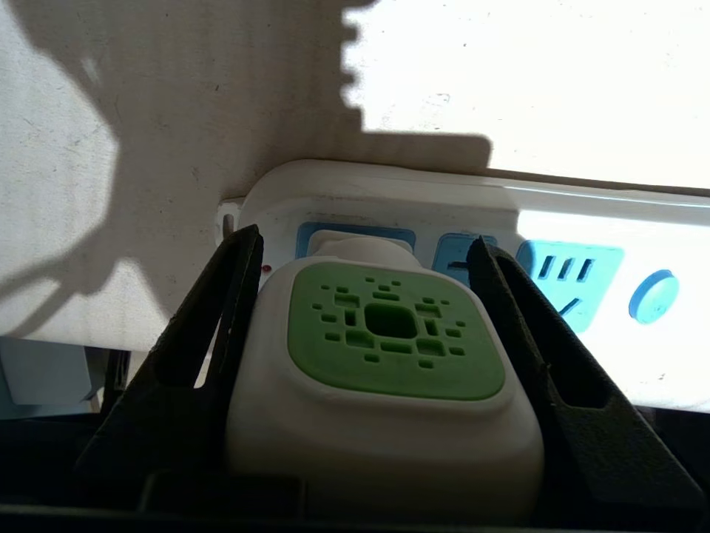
<question>Depth check: is the surface at (x=245, y=247) in front of the surface at (x=494, y=81) from the camera's point of view? True or false?</question>
<answer>True.</answer>
<question>How far away does the surface at (x=339, y=273) sit from the point where this was shot? Tell me briefly.</question>
<answer>3.8 inches from the camera.</answer>
<question>Depth to the surface at (x=13, y=296), please. Tell me briefly.</question>
<answer>7.2 inches or so.</answer>
<question>Please report the distance between the lens and the surface at (x=431, y=41). Answer in a sentence.</question>
<answer>The depth is 5.7 inches.</answer>
<question>Identify the one closer to the camera: the surface at (x=459, y=266) or the surface at (x=350, y=425). Answer in a sentence.</question>
<answer>The closer one is the surface at (x=350, y=425).</answer>
<question>How far apart are the surface at (x=245, y=247) and the surface at (x=339, y=273) in real space, point to point? Tell me briefly.</question>
<answer>About 1.2 inches, straight-line.</answer>
<question>Length of the straight line joining the surface at (x=494, y=81) and the surface at (x=13, y=296)? Tell me briefly.</question>
<answer>approx 7.7 inches</answer>
